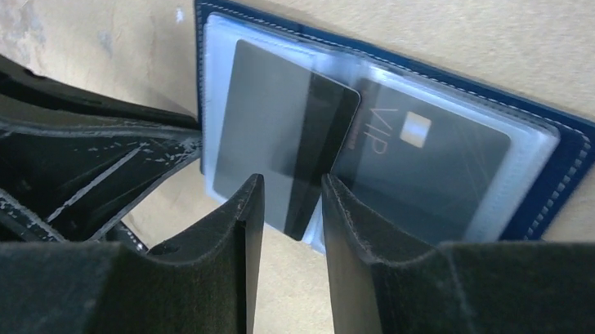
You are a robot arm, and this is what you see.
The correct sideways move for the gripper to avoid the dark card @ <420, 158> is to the left.
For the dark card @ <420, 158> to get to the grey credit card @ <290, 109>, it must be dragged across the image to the left.
